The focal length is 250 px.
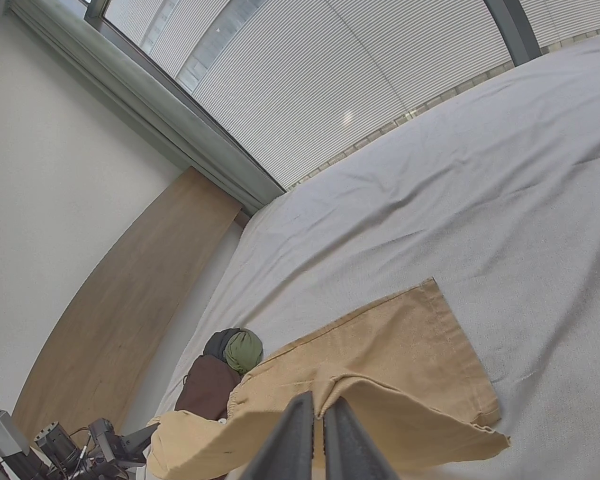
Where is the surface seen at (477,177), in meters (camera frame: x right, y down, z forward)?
(0.366, -0.139, 0.435)

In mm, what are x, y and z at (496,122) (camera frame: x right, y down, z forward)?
(503, -322, 500)

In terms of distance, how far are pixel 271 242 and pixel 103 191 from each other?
0.882 m

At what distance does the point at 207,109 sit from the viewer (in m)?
1.237

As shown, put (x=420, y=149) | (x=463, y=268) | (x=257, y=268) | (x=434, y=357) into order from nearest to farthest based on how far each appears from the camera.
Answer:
1. (x=434, y=357)
2. (x=463, y=268)
3. (x=420, y=149)
4. (x=257, y=268)

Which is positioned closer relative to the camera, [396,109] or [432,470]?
[432,470]

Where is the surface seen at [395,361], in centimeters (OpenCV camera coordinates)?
(13.7, 17.3, 31.2)

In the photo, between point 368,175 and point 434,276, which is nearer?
point 434,276

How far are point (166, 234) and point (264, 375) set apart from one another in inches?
36.52

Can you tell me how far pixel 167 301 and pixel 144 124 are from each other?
96.0cm

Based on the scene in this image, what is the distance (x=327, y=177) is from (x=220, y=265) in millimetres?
727

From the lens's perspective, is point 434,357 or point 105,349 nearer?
point 434,357

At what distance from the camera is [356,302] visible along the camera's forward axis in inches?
17.84

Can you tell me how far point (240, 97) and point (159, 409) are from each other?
1.408 meters

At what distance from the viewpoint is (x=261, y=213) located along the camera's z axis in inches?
54.71

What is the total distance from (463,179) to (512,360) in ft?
1.285

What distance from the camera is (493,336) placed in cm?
23.8

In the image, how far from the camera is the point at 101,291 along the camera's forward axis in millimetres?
822

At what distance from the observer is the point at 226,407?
0.460 meters

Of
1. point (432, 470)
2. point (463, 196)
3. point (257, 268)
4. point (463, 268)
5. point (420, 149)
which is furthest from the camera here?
point (257, 268)

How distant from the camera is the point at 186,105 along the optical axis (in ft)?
3.855

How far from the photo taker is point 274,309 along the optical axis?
0.641 m

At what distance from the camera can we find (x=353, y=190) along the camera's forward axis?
0.791m
